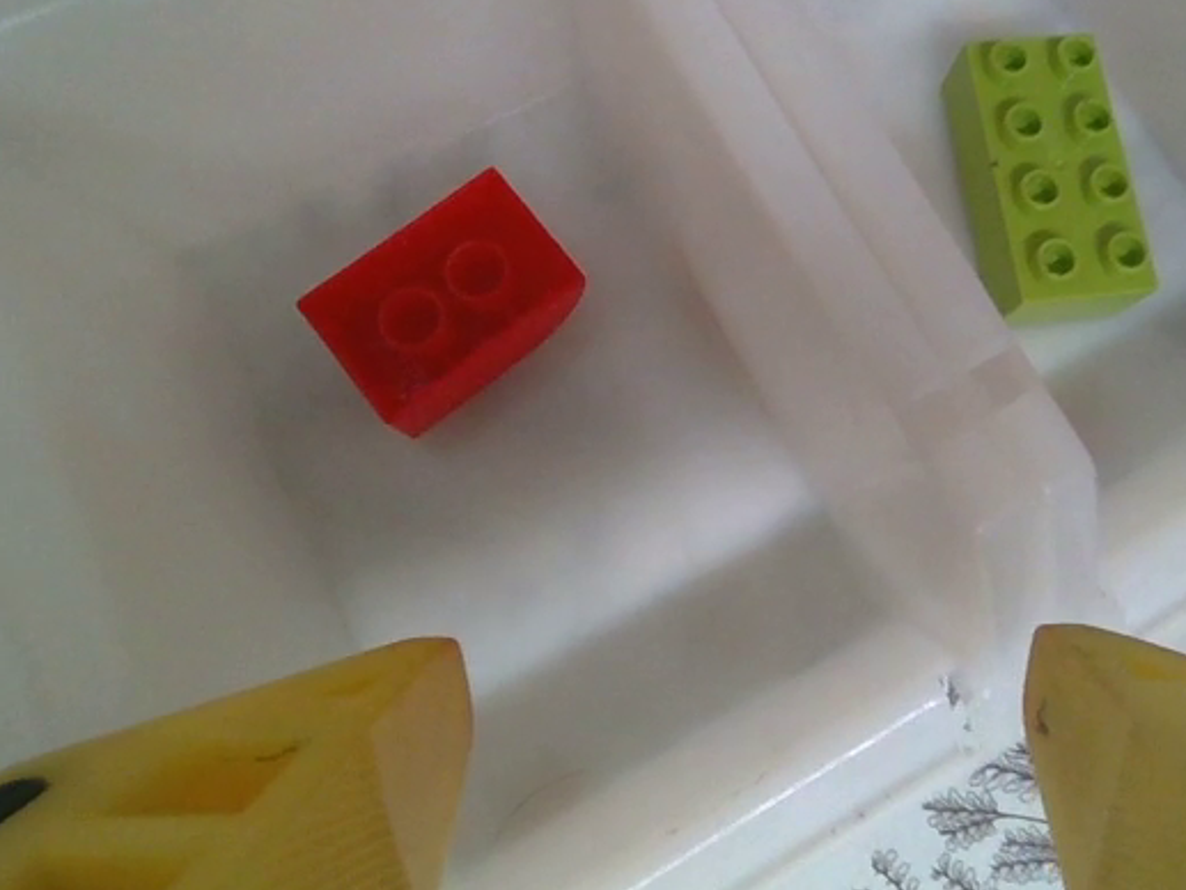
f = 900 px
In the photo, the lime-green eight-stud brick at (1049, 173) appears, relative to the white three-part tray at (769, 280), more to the right.
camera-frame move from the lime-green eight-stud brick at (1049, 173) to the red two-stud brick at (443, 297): 126 mm to the left, 28 mm down and 16 mm back
